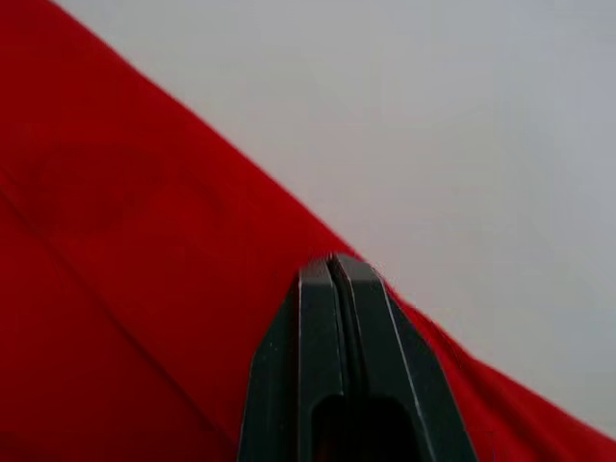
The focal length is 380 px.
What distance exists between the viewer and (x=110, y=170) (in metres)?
0.105

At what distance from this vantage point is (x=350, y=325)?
64mm

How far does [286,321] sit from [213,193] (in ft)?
0.168

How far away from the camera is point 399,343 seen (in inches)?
2.42

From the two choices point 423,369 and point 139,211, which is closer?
point 423,369

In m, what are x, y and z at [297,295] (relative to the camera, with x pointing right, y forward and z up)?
(-0.002, 0.070, -0.013)

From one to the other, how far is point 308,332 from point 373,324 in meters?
0.011

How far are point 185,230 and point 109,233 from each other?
0.020 m

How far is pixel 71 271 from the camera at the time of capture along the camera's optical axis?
3.73 inches

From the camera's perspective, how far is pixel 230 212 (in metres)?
0.104

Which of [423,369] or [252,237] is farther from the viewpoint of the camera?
[252,237]

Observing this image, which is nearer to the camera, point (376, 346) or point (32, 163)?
point (376, 346)

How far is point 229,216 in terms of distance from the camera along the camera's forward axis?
0.104 meters

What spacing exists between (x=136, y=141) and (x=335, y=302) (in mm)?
79

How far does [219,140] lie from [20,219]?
5.7 centimetres

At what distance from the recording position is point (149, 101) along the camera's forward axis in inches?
4.62

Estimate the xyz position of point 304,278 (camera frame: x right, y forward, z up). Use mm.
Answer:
(0, 74, -10)

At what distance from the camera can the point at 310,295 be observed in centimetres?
6.9

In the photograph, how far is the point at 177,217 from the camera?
0.337 feet

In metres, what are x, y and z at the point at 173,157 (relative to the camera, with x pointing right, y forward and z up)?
(-0.038, 0.109, 0.020)
